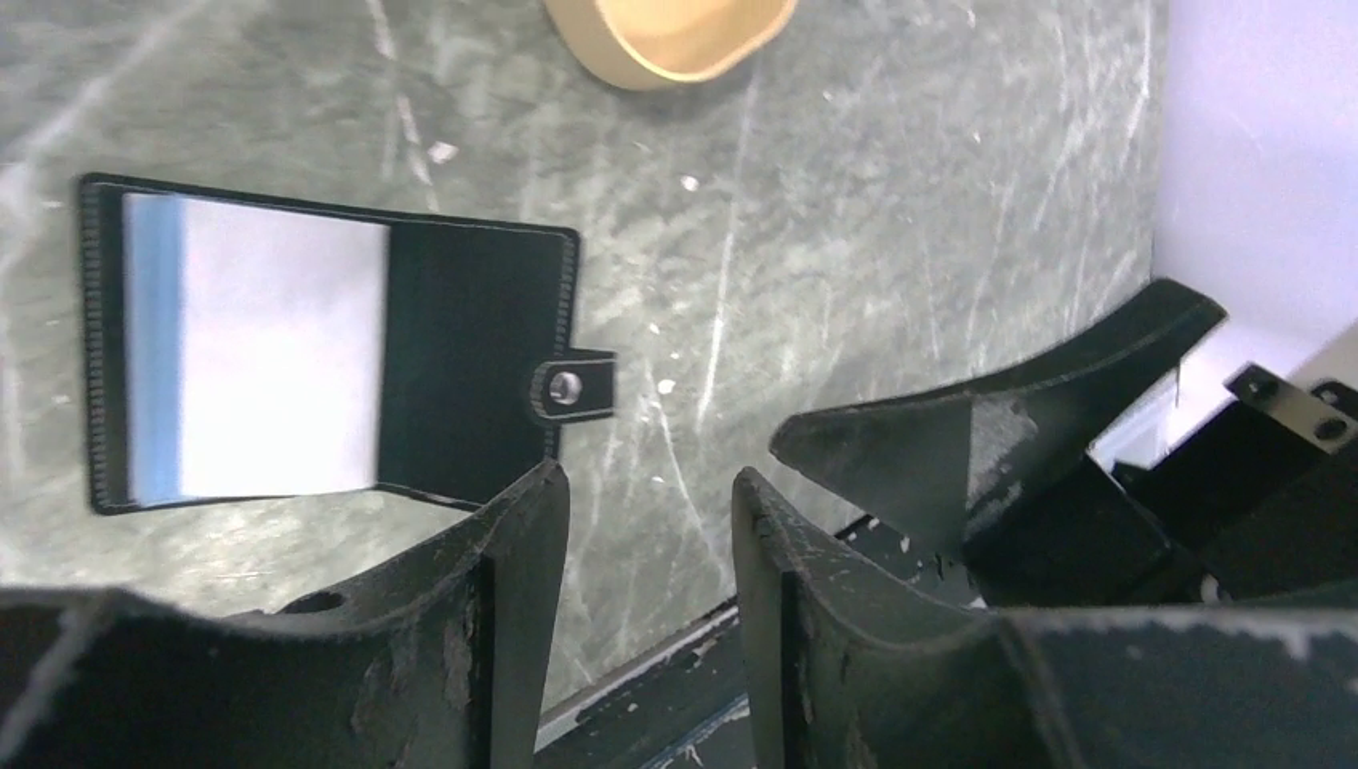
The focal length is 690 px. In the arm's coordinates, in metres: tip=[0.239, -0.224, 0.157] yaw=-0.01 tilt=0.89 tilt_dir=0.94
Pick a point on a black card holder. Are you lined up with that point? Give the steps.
Black card holder: pixel (487, 377)
Where the gripper would land if it went straight down: (459, 379)
Error right in the image: about 0.009 m
Error up in the image: about 0.000 m
Image right, in the arm's axes = (cos(yaw), sin(yaw)) = (cos(-0.01), sin(-0.01)) = (1.000, -0.010)
Image up, in the arm's axes = (-sin(yaw), cos(yaw)) = (0.010, 1.000)
Move = error right * image right + error up * image up = 0.009 * (1.000, -0.010) + 0.000 * (0.010, 1.000) = (0.009, 0.000) m
New position = tip + move = (0.239, -0.224) + (0.009, 0.000) = (0.248, -0.224) m
Distance to move = sqrt(0.009^2 + 0.000^2) = 0.009 m
Lined up (within 0.02 m)? 0.009 < 0.02, so yes
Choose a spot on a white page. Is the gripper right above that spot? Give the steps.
White page: pixel (285, 271)
Where the gripper would land if it went straight down: (459, 379)
Error right in the image: about -0.048 m
Error up in the image: about 0.039 m
Image right, in the arm's axes = (cos(yaw), sin(yaw)) = (cos(-0.01), sin(-0.01)) = (1.000, -0.010)
Image up, in the arm's axes = (-sin(yaw), cos(yaw)) = (0.010, 1.000)
Move = error right * image right + error up * image up = -0.048 * (1.000, -0.010) + 0.039 * (0.010, 1.000) = (-0.048, 0.039) m
New position = tip + move = (0.239, -0.224) + (-0.048, 0.039) = (0.191, -0.185) m
Distance to move = sqrt((-0.048)^2 + 0.039^2) = 0.062 m
Lined up (within 0.02 m)? 0.062 >= 0.02, so no
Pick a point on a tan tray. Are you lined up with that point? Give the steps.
Tan tray: pixel (695, 48)
Where the gripper would land if it went straight down: (459, 379)
Error right in the image: about 0.106 m
Error up in the image: about 0.127 m
Image right, in the arm's axes = (cos(yaw), sin(yaw)) = (cos(-0.01), sin(-0.01)) = (1.000, -0.010)
Image up, in the arm's axes = (-sin(yaw), cos(yaw)) = (0.010, 1.000)
Move = error right * image right + error up * image up = 0.106 * (1.000, -0.010) + 0.127 * (0.010, 1.000) = (0.107, 0.126) m
New position = tip + move = (0.239, -0.224) + (0.107, 0.126) = (0.346, -0.098) m
Distance to move = sqrt(0.107^2 + 0.126^2) = 0.165 m
Lined up (within 0.02 m)? 0.165 >= 0.02, so no
